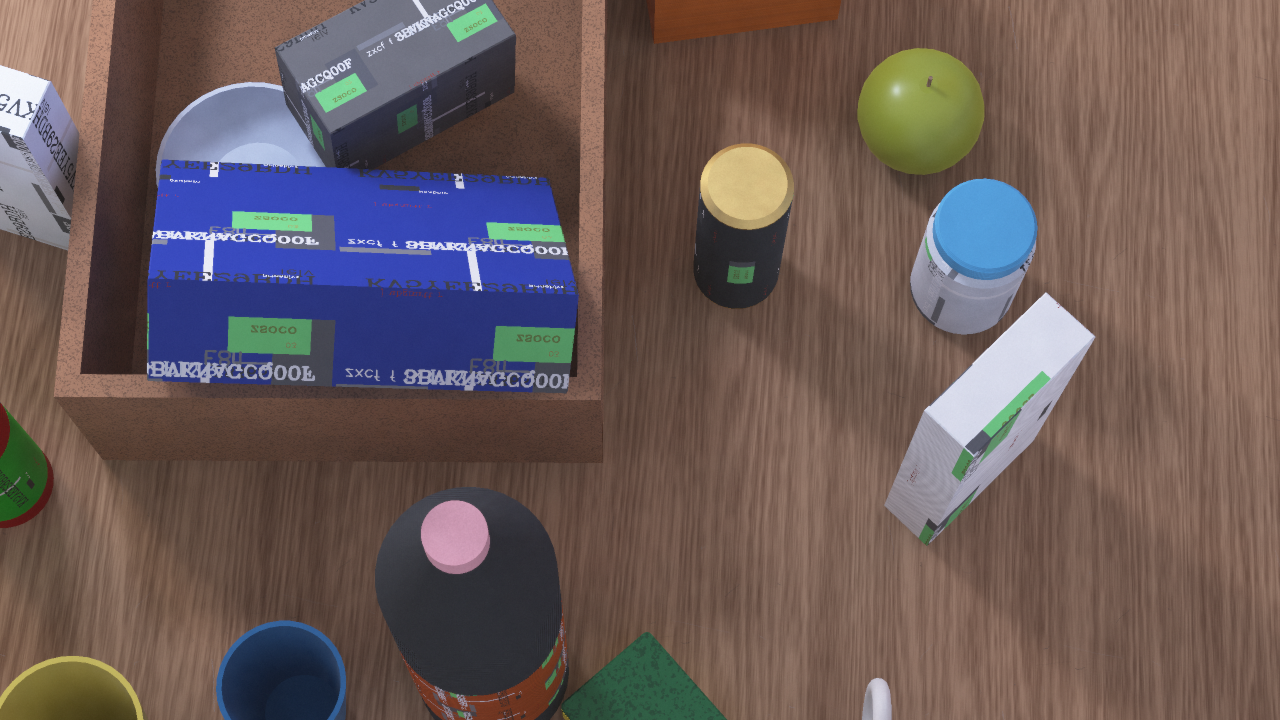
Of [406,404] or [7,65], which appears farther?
[7,65]

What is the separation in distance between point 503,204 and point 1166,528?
0.438 meters

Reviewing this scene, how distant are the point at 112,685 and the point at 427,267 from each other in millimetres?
283

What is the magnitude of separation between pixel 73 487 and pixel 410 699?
242mm

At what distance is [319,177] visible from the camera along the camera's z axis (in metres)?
1.257

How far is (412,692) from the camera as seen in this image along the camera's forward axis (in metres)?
1.259

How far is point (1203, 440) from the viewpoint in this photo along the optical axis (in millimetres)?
1314

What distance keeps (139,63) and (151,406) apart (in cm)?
24.8

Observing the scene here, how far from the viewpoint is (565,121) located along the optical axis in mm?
1378

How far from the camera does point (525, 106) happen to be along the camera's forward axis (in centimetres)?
138.1

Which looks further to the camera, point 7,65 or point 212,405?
point 7,65

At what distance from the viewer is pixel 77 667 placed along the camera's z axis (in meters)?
1.159

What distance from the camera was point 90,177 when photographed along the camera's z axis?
4.052ft

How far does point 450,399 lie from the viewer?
46.97 inches

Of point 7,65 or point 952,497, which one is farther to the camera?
point 7,65

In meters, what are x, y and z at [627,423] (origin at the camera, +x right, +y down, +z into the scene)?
(-0.008, 0.038, 1.315)

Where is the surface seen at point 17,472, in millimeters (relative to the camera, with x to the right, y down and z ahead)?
(-353, 64, 1233)
